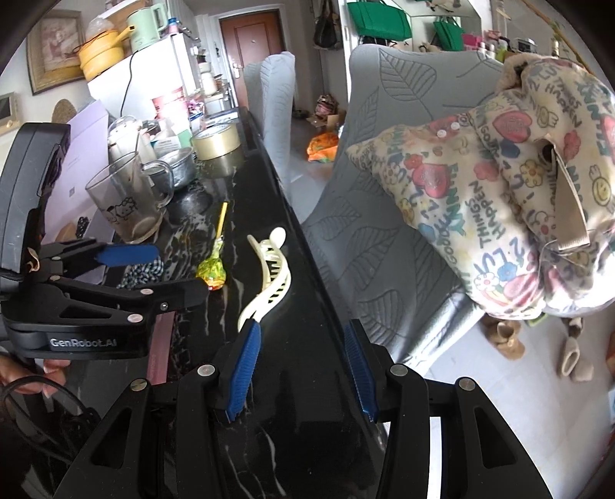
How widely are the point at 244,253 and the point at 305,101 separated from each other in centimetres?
340.0

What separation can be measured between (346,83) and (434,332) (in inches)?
80.02

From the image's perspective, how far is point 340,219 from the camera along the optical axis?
16.77 inches

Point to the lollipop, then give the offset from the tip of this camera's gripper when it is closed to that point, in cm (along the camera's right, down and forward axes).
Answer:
(213, 268), offset (-7.5, -3.1, 5.9)

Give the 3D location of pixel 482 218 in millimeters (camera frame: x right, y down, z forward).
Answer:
(130, -32, 132)

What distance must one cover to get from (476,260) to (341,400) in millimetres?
140

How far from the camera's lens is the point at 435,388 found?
69 mm

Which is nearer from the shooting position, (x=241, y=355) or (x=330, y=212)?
(x=241, y=355)

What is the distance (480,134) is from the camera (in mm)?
133

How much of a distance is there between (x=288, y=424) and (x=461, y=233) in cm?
18.0

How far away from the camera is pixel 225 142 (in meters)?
0.42

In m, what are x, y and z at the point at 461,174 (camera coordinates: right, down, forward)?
(0.123, -0.067, 0.143)

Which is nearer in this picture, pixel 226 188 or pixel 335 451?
pixel 335 451

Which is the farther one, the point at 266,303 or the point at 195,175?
the point at 195,175

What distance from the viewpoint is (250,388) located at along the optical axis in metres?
0.14

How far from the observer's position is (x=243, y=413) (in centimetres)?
13.1

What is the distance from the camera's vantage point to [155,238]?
0.27 meters

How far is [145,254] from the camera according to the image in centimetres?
17.8
